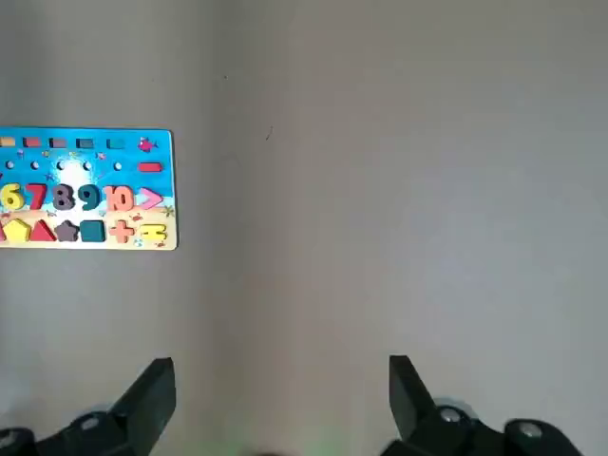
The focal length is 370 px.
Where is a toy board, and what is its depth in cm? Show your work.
Location: (81, 187)
Edges: (87, 248), (89, 128)
Apparent size = sqrt((89 - 87)^2 + (248 - 128)^2) = 120 px
True size ≈ 17.8 cm
Distance from the camera = focal length * true size / apparent size = 370 * 17.8 / 120 = 54.9 cm
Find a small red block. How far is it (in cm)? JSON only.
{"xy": [41, 233], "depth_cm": 55.3}
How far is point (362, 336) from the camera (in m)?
0.59
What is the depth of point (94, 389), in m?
0.61
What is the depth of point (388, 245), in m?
0.56
